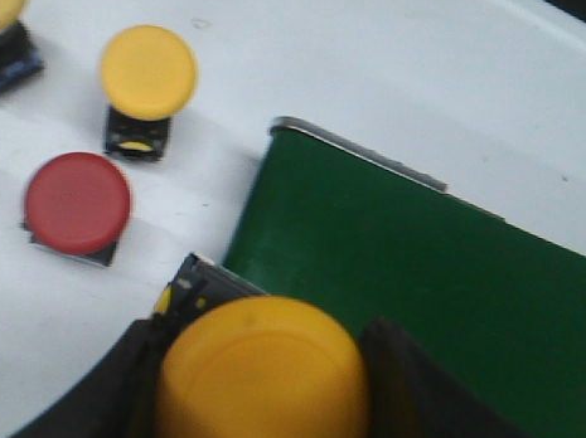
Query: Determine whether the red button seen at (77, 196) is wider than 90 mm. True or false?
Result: False.
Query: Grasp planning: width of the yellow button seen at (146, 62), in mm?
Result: 36
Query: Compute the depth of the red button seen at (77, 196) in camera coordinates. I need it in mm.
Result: 228
